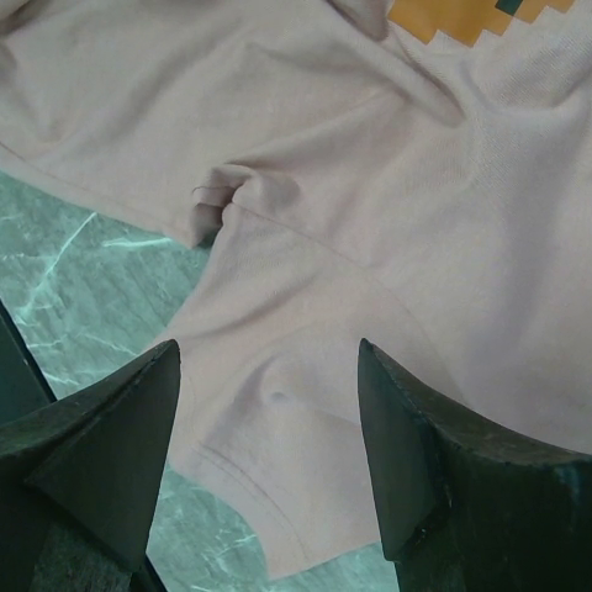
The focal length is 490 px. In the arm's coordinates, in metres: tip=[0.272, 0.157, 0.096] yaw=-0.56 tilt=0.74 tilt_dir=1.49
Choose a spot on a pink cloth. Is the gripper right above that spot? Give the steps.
Pink cloth: pixel (448, 202)
Spot straight below the gripper: (345, 295)
Error right in the picture: about 0.045 m
Error up in the picture: about 0.043 m
Picture right, in the arm's axes = (cos(yaw), sin(yaw)) = (cos(-0.56), sin(-0.56)) = (0.847, -0.531)
Picture up, in the arm's axes = (-sin(yaw), cos(yaw)) = (0.531, 0.847)
Move = error right * picture right + error up * picture up = 0.045 * (0.847, -0.531) + 0.043 * (0.531, 0.847) = (0.061, 0.013) m
Target = tip + move = (0.272, 0.157) + (0.061, 0.013) = (0.333, 0.170) m
Length of the move = sqrt(0.061^2 + 0.013^2) = 0.062 m
Lined up (within 0.02 m)? 0.062 >= 0.02, so no
